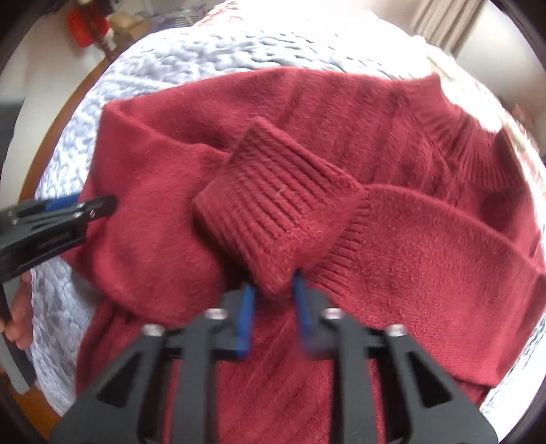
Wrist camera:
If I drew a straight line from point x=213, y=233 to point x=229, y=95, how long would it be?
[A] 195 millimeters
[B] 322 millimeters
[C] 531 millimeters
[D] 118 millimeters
[D] 118 millimeters
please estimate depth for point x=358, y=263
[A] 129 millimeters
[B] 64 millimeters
[A] 129 millimeters
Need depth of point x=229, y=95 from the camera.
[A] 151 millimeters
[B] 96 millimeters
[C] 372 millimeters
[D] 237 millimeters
[A] 151 millimeters
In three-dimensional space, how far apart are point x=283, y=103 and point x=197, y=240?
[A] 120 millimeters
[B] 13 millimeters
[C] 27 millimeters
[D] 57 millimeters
[A] 120 millimeters
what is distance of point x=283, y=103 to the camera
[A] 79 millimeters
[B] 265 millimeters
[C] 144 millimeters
[C] 144 millimeters
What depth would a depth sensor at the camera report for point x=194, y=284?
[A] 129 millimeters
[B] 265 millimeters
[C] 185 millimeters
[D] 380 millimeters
[A] 129 millimeters
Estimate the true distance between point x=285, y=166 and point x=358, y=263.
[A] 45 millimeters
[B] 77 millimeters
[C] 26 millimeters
[B] 77 millimeters
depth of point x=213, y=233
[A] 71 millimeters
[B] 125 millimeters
[B] 125 millimeters
